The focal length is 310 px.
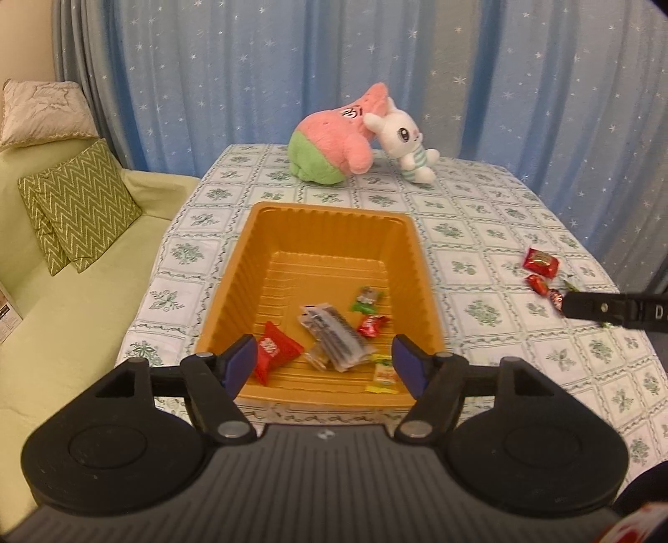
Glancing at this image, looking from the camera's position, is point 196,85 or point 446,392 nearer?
point 446,392

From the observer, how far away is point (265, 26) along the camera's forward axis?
710mm

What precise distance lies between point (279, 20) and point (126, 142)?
0.817 meters

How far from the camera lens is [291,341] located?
0.311m

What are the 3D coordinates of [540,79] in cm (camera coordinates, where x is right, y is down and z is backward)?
(60.8, -52.2, -60.6)

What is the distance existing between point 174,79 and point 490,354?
1.215 meters

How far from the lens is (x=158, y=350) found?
11.78 inches

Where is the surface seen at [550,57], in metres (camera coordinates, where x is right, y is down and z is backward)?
(0.652, -0.601, -0.572)

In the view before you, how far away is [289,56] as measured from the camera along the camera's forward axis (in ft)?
2.550

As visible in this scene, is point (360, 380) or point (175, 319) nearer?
point (360, 380)

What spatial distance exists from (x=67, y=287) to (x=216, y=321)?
908mm

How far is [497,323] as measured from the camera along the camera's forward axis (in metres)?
0.355

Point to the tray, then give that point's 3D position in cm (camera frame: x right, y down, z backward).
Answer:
[329, 211], at (0.5, -6.9, -40.9)

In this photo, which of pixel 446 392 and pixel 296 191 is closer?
pixel 446 392

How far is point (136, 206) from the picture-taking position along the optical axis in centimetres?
105.3

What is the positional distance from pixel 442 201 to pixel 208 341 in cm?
50.6

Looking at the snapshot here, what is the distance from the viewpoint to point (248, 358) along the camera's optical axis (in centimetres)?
12.5

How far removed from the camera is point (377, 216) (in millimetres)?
410
